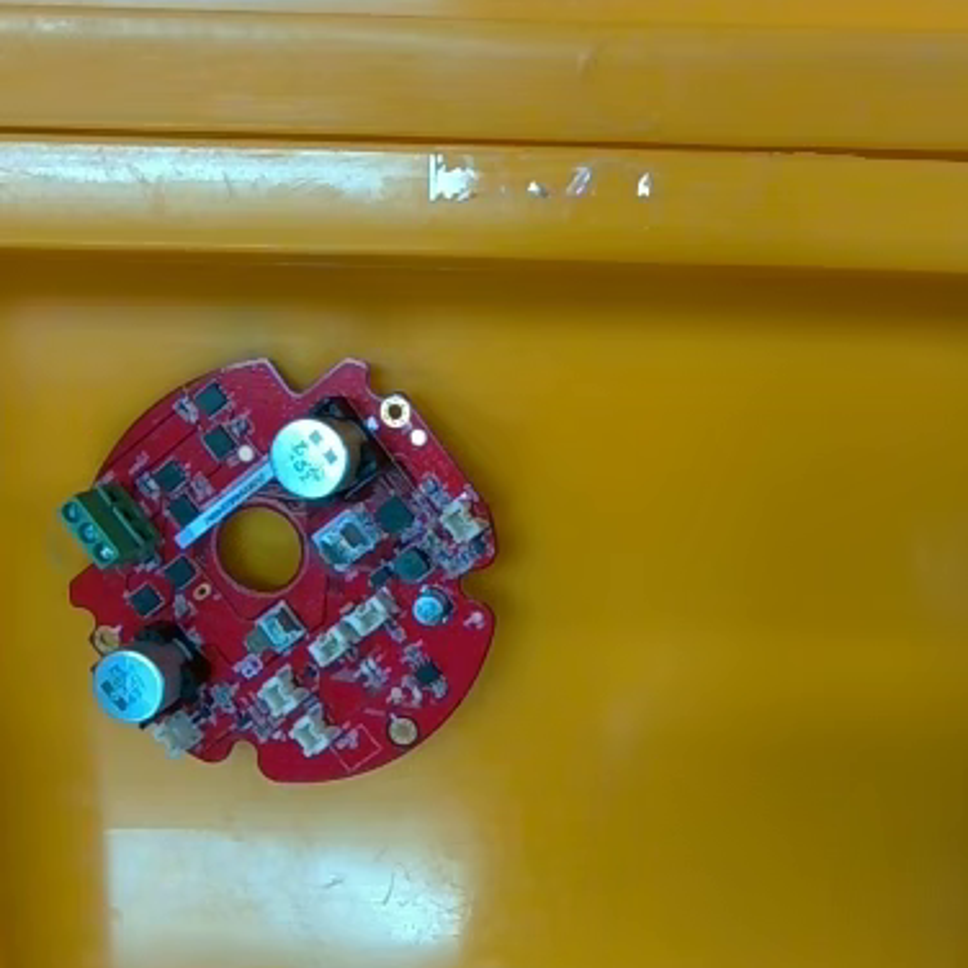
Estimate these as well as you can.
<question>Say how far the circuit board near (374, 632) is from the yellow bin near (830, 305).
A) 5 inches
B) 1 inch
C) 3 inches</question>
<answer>A)</answer>
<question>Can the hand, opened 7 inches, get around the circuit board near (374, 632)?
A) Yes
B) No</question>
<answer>A)</answer>
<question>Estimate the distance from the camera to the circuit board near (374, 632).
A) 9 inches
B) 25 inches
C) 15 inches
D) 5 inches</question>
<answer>A)</answer>
